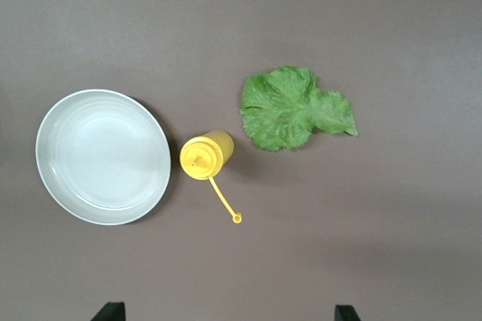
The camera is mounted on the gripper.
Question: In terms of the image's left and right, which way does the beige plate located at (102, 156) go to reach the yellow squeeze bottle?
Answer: right

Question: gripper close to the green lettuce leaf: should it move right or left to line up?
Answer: right

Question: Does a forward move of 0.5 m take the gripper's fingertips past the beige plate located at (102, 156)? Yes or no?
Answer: yes

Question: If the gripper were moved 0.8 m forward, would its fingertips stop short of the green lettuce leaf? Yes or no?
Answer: no

